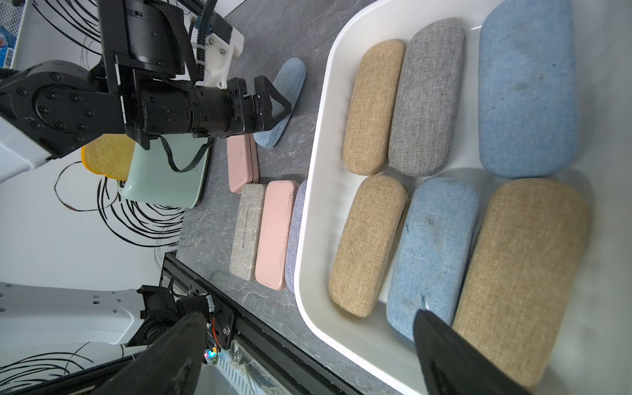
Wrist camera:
Is the grey-beige marbled case located at x=253, y=192 leftward or rightward of the gripper?
left
How far in front of the tool tip does the grey-beige marbled case located at x=253, y=192 sit along the gripper's pointing direction, ignoring sideways offset (cm)?
30.2
Along the tool's pointing axis, how far past the tip is the light blue fabric case located at x=433, y=249 (cm)?
10.3
how far to the pink case located at x=281, y=190 from the fingertips
[cm]
28.0
